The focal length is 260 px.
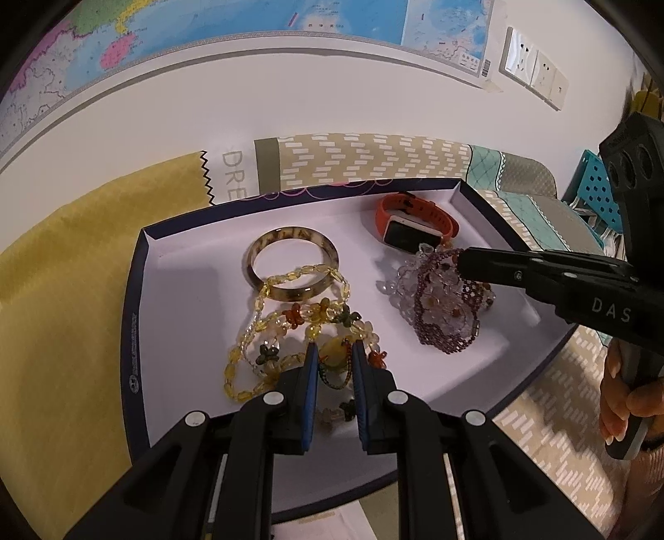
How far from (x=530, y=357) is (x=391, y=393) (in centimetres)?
14.6

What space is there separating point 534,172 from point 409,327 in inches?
19.63

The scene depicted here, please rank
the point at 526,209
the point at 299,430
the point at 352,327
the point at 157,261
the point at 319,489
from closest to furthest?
the point at 299,430 < the point at 319,489 < the point at 352,327 < the point at 157,261 < the point at 526,209

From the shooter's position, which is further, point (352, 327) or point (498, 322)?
point (498, 322)

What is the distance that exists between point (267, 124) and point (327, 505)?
0.286m

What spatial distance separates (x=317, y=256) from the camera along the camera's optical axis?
0.573 feet

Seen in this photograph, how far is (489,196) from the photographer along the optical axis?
0.268 meters

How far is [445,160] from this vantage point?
0.940ft

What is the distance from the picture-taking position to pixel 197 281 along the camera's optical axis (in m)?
0.154

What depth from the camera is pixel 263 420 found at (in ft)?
0.221

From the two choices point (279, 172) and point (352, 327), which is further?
point (279, 172)

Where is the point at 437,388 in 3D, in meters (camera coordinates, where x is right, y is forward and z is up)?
(0.060, 0.130, -0.058)

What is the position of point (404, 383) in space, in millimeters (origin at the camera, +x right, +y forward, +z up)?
(40, 131, -53)

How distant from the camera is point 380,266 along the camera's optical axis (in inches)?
7.00

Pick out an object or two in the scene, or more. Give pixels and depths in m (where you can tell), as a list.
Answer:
- navy-rimmed white tray (137, 291): 0.123 m
- orange smartwatch (415, 208): 0.216 m
- tortoiseshell bangle (253, 266)
- purple beaded bracelet (435, 332)
- yellow cloth (62, 291)

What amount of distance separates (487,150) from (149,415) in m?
0.481

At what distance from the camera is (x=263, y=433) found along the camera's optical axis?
0.062 meters

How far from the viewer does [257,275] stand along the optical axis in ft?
0.530
